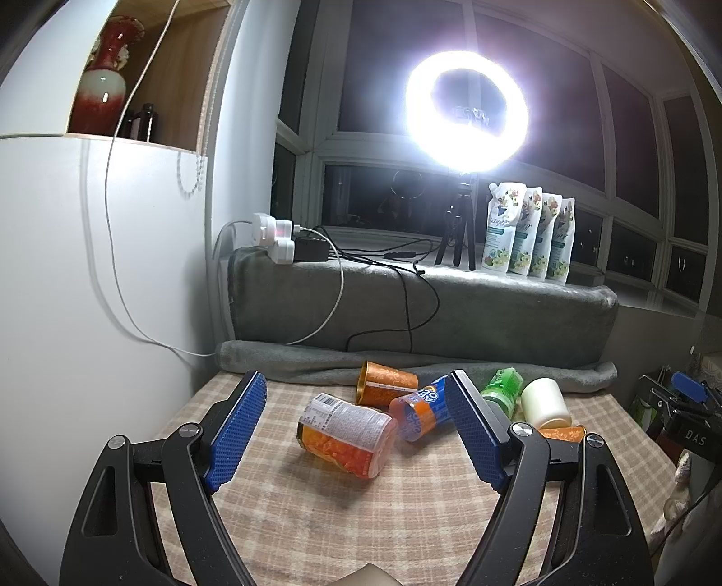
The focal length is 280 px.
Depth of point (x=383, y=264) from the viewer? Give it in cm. 47.3
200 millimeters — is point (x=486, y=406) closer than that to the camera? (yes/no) Yes
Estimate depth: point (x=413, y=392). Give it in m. 0.393
